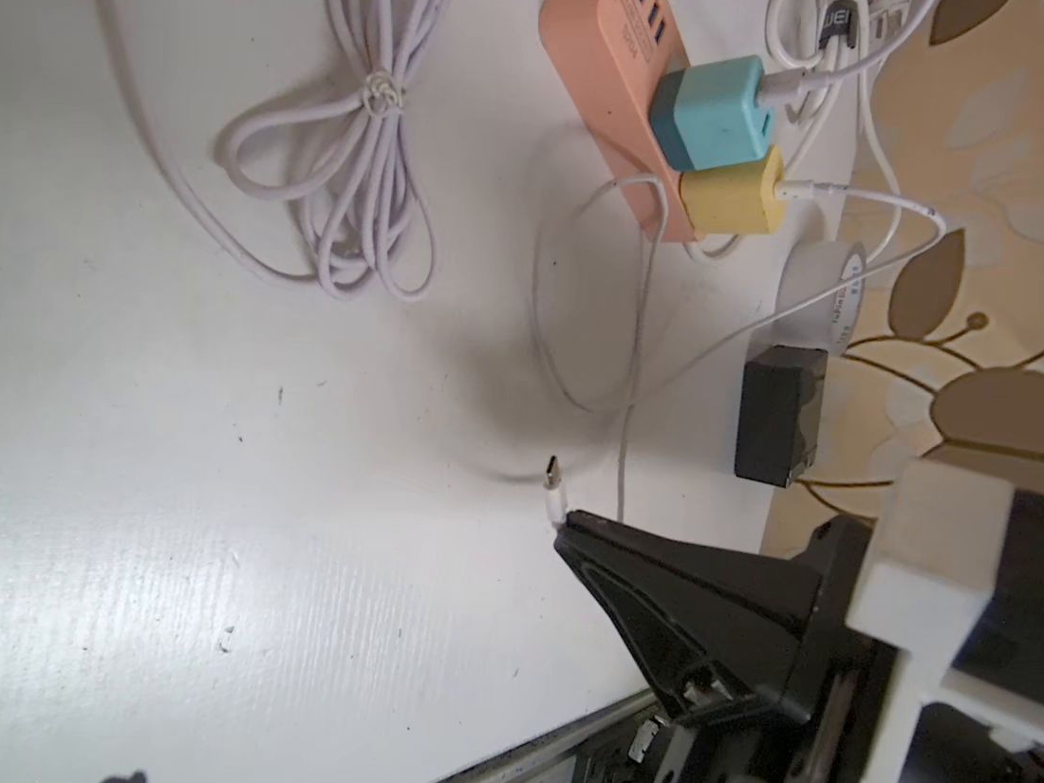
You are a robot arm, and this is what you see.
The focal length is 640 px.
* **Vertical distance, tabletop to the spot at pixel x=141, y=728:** 0.0 inches
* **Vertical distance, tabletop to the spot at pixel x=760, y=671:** 5.8 inches
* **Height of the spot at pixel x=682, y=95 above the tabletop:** 1.8 inches
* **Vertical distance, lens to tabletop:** 7.8 inches
